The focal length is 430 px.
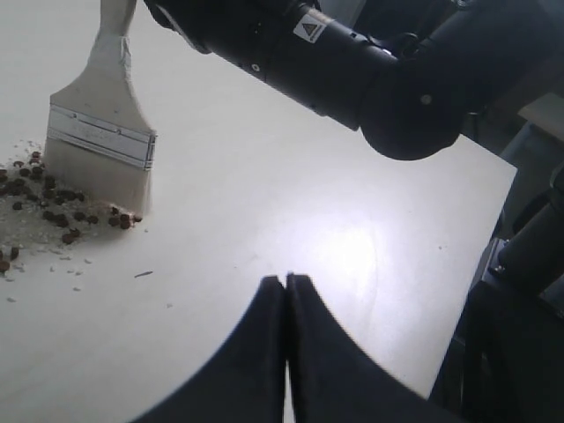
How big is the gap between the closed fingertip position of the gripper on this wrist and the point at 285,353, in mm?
22

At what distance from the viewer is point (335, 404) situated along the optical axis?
6.2cm

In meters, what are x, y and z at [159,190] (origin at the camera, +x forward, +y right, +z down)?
(0.406, -0.113, -0.001)

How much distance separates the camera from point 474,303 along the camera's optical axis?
1.557 ft

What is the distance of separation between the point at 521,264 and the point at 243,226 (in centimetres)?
32.8

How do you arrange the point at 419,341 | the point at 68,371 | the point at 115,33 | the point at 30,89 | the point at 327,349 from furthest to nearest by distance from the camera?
the point at 30,89
the point at 419,341
the point at 115,33
the point at 68,371
the point at 327,349

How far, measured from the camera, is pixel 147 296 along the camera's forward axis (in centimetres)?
31.4

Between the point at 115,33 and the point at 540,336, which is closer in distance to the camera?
the point at 115,33

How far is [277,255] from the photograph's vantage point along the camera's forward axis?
1.307 feet

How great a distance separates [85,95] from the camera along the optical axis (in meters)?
0.334

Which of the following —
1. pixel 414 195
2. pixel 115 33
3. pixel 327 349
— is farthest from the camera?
pixel 414 195

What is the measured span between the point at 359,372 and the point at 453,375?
419mm

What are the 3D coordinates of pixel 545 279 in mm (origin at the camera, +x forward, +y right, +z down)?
(491, 297, 98)

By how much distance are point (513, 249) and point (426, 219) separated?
102mm

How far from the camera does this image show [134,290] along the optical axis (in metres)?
0.314

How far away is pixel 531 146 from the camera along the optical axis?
1.765 m

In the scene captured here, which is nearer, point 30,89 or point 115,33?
point 115,33

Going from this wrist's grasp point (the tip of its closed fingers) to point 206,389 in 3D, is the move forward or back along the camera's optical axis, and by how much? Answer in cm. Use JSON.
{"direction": "back", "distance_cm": 5.2}

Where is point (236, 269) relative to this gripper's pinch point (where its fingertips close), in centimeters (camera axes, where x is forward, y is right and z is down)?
(24.7, -3.9, 3.3)

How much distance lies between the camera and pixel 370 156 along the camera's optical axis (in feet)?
2.088

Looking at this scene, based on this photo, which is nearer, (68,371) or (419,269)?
(68,371)

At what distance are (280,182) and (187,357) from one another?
244mm

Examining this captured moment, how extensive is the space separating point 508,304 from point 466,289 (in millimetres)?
55

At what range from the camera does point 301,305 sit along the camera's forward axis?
97 millimetres

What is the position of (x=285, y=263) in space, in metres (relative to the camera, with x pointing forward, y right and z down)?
(0.395, 0.005, 0.065)

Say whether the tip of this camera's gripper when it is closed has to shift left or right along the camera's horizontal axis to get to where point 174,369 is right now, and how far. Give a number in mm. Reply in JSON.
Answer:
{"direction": "left", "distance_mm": 69}
